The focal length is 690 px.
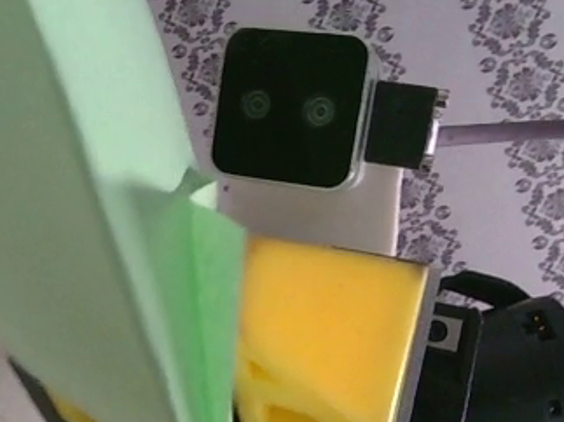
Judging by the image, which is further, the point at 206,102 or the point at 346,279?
the point at 206,102

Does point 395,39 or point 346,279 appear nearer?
point 346,279

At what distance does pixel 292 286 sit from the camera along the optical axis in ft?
0.355

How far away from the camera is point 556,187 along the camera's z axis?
67.6cm

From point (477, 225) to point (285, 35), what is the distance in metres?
0.527

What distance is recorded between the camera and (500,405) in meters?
0.232

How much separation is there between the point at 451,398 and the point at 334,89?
89mm

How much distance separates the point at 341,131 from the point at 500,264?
0.541 meters

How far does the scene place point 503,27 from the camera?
662 mm

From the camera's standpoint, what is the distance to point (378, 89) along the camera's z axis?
0.195 m

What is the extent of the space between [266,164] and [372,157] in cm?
2.9

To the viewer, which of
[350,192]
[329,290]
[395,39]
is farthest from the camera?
[395,39]

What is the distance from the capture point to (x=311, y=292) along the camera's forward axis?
10.9 cm

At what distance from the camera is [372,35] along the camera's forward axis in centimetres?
67.2

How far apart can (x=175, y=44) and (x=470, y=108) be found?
0.288m

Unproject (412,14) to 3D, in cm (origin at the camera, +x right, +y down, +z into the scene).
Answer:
(11.9, -17.8, 66.6)

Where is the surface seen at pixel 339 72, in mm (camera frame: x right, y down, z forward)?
(15, -37, 194)

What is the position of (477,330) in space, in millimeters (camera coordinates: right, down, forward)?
(52, 32, 185)

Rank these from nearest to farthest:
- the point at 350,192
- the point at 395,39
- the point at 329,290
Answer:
the point at 329,290
the point at 350,192
the point at 395,39

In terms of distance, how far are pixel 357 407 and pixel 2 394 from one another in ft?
1.474

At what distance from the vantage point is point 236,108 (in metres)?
0.199

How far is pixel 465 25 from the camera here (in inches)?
26.15

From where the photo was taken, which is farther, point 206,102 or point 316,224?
point 206,102
